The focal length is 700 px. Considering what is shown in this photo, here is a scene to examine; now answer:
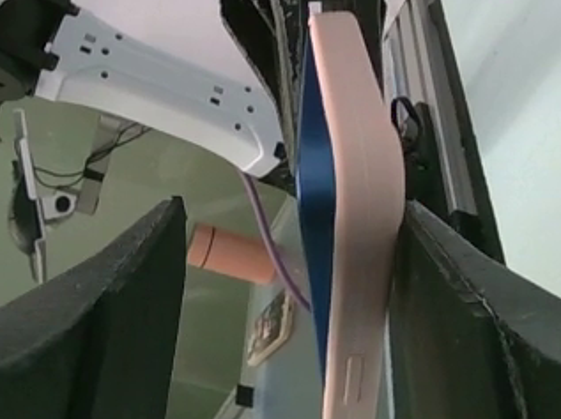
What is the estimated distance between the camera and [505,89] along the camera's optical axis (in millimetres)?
545

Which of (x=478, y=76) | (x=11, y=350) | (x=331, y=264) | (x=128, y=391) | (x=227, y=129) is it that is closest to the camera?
(x=11, y=350)

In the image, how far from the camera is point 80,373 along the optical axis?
76mm

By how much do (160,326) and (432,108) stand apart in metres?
0.576

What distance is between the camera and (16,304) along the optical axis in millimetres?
90

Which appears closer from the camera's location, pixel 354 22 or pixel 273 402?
pixel 354 22

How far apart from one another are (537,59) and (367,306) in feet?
1.394

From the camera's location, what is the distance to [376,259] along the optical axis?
0.444ft

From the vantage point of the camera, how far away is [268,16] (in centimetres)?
21.2

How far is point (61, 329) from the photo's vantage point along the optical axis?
0.080m

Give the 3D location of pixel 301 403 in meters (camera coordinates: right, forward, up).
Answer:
(0.023, 0.782, -0.210)

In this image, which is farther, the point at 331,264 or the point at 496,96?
the point at 496,96

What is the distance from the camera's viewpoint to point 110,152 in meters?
1.008

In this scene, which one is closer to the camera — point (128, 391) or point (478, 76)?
point (128, 391)

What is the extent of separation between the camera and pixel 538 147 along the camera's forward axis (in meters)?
0.475

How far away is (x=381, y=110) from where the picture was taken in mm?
137

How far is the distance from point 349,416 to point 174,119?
0.402 m

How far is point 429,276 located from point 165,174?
1.060 metres

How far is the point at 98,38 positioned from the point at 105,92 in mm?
43

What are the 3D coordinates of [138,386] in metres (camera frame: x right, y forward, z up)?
(-0.020, 0.102, -0.025)

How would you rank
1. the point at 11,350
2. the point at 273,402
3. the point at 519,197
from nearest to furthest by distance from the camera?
the point at 11,350 → the point at 519,197 → the point at 273,402

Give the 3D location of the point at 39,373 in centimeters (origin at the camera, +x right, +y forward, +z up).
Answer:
(-2.2, 6.5, -1.5)

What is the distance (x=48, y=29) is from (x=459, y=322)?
0.479 meters
